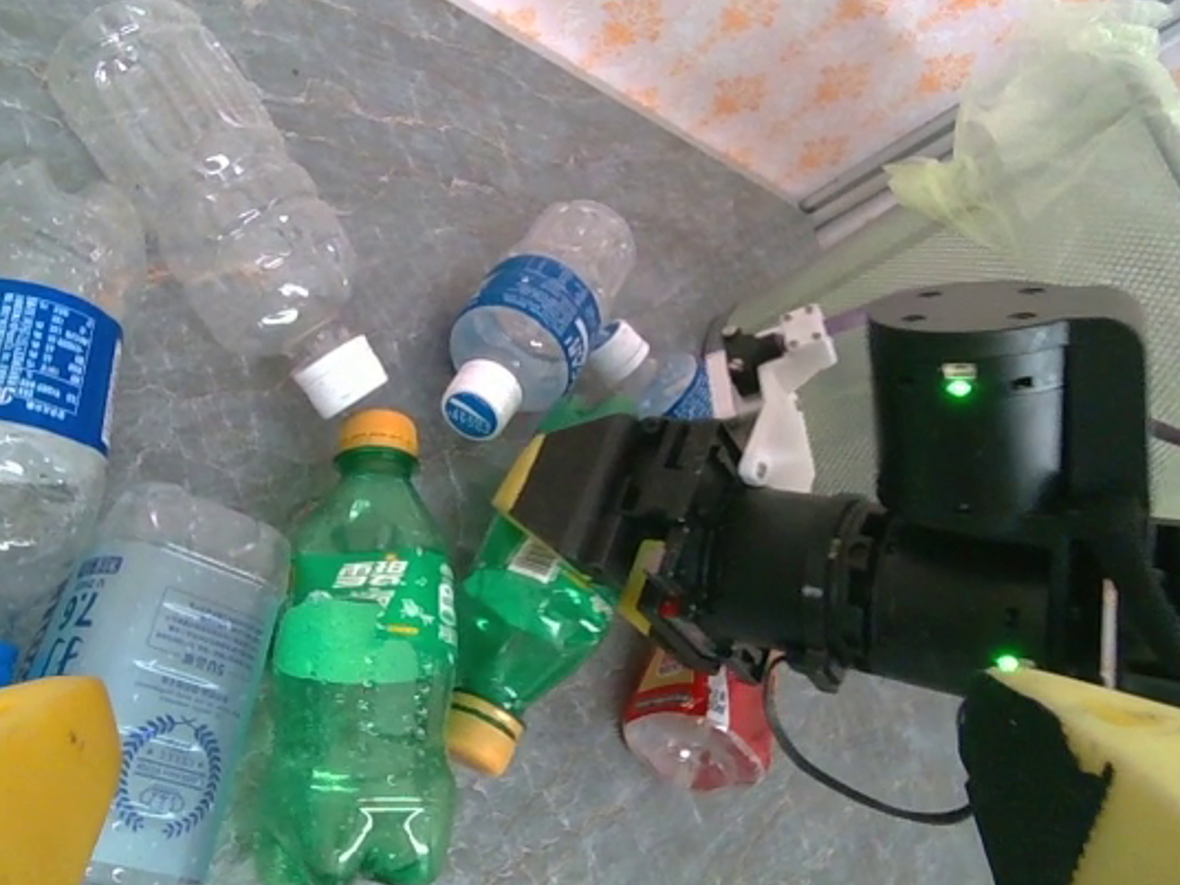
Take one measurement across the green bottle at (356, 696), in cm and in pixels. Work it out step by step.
Actual span ≈ 15.4 cm
Endpoints: (354, 878), (360, 413)
Span in the image = √((360 - 354)² + (878 - 413)²) = 465 px
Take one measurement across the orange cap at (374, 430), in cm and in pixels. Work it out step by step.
Actual span ≈ 2.7 cm
Endpoints: (342, 430), (415, 432)
Span in the image = √((415 - 342)² + (432 - 430)²) = 73 px
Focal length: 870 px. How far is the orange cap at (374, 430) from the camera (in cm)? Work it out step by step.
Depth = focal length · actual span / span in the image = 870 · 2.7 / 73 = 32.2 cm
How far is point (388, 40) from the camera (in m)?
0.49
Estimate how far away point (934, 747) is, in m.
0.60
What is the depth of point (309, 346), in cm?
32.4
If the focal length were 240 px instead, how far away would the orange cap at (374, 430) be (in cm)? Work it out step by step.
Depth = focal length · actual span / span in the image = 240 · 2.7 / 73 = 8.9 cm
